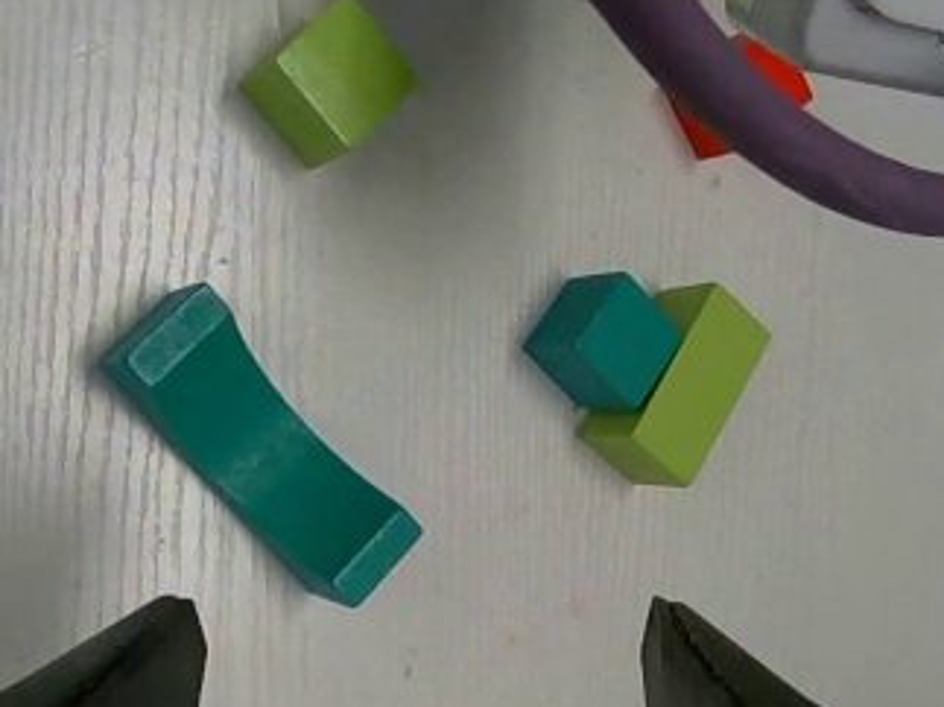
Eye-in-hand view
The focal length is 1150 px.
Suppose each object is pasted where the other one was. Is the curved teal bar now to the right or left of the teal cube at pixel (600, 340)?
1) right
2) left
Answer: 1) right
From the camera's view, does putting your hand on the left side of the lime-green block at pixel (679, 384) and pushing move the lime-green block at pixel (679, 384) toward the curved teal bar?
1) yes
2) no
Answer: 2) no
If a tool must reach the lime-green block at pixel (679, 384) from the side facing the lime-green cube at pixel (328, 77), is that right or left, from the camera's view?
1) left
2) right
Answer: 1) left
